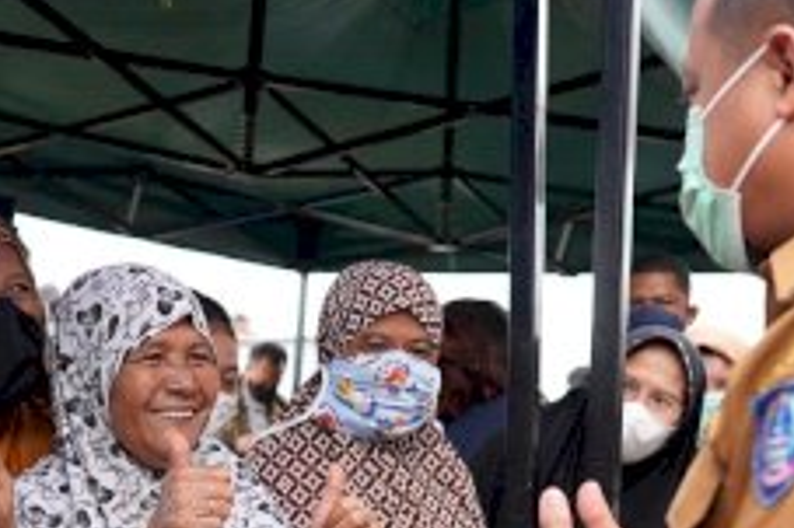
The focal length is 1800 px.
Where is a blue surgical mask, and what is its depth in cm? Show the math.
Location: (711, 197)
Endpoints: (715, 260), (757, 47)
Apparent size = √((757 − 715)² + (260 − 47)²) = 217 px
True size ≈ 14.2 cm
Distance = focal length × true size ÷ apparent size = 1800 × 14.2 ÷ 217 = 117.8 cm
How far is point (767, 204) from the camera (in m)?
1.110
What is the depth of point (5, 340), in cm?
206.6
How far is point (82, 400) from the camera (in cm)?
174.9
